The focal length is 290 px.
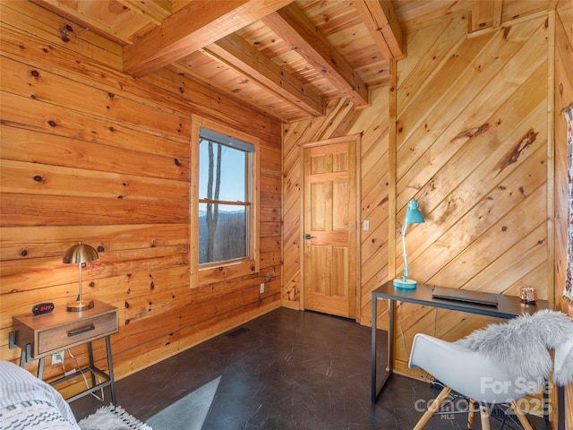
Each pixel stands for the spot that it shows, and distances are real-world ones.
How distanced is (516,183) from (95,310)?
9.72 feet

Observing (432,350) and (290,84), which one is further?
(290,84)

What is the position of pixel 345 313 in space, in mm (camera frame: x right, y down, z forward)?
(738, 1246, 3600)

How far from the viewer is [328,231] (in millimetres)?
3758

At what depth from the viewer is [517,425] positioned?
164 centimetres

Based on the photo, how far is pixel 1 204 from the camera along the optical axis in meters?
1.74

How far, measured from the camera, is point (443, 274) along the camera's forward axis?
2209 millimetres

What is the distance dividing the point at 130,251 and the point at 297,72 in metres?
2.38

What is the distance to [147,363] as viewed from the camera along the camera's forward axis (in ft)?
8.11

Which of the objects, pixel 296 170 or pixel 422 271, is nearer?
pixel 422 271

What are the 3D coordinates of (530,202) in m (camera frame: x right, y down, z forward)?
(1.64, -0.09, 1.92)

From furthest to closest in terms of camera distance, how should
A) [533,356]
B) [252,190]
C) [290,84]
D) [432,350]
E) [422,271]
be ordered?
1. [252,190]
2. [290,84]
3. [422,271]
4. [432,350]
5. [533,356]

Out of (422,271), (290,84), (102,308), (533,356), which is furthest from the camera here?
(290,84)

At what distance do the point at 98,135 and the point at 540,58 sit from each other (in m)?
3.16

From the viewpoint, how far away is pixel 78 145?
2.06 m

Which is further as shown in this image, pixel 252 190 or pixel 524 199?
pixel 252 190

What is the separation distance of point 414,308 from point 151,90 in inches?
115

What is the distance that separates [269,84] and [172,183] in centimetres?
136

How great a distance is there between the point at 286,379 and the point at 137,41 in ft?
9.44

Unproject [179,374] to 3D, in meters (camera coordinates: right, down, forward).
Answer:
(-0.88, 1.31, 2.36)

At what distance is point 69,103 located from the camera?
2.02 meters

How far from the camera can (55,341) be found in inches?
65.0

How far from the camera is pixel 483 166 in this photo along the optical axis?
208 cm
